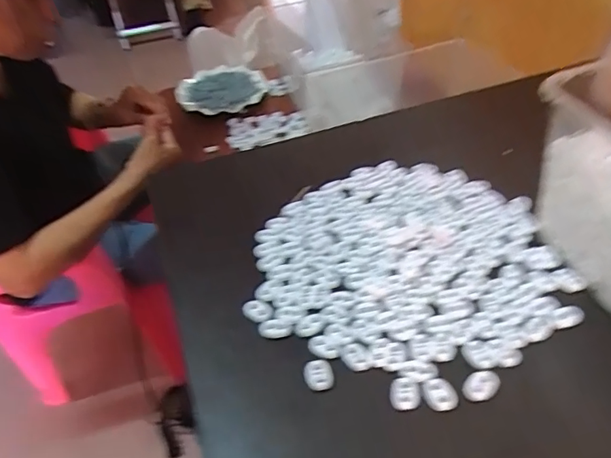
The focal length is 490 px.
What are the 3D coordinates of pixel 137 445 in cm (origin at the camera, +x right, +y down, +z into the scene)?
(-37.7, 48.6, 110.5)

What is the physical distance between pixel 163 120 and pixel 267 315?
567 millimetres

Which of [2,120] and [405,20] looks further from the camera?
[405,20]

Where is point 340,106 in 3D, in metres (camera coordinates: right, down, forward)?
(0.070, -0.247, 0.989)

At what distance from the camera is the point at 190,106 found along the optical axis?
1.05m

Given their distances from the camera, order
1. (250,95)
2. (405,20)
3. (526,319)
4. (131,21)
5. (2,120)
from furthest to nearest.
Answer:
(131,21), (405,20), (250,95), (2,120), (526,319)

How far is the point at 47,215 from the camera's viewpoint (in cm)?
80.9

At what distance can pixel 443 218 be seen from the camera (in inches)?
18.03

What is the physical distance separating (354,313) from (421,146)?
0.31 metres

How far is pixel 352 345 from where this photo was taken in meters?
0.37

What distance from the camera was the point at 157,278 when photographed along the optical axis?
36.99 inches

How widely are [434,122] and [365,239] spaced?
0.24 metres

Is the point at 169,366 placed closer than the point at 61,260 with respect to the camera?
No

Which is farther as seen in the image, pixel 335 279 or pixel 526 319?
pixel 335 279

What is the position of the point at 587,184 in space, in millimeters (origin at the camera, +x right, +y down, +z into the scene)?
(200, -31, 349)

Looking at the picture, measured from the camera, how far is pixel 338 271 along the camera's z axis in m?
0.42

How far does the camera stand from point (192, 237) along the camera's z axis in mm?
844

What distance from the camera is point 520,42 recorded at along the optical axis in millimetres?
1161

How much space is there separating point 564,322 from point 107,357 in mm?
1002

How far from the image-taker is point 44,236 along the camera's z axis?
2.537 ft

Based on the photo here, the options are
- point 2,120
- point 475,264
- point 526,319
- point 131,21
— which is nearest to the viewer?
point 526,319

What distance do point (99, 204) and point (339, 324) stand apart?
55.2 cm

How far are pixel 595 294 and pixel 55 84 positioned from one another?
101.5 cm
